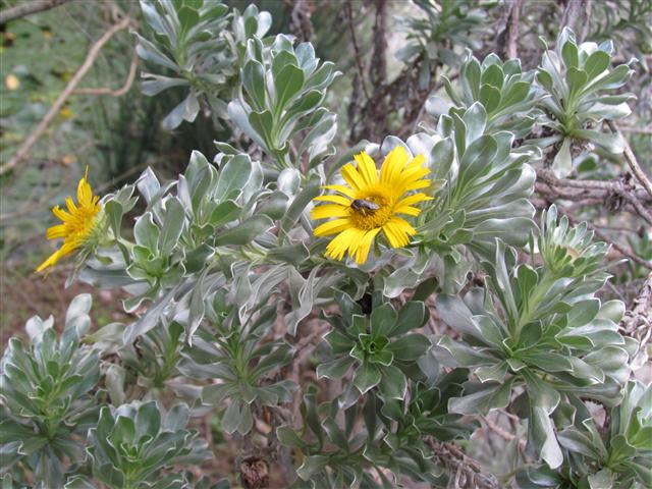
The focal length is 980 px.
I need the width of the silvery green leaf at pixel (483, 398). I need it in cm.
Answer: It measures about 1.1 cm.
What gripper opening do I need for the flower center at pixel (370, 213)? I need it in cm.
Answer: Close to 1.5 cm.
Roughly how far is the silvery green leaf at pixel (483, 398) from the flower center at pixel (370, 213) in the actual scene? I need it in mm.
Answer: 83 mm or so.
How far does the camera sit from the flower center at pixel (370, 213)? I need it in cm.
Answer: About 34.2 cm.
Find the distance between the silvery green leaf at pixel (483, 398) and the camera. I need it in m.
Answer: Roughly 0.363 m.
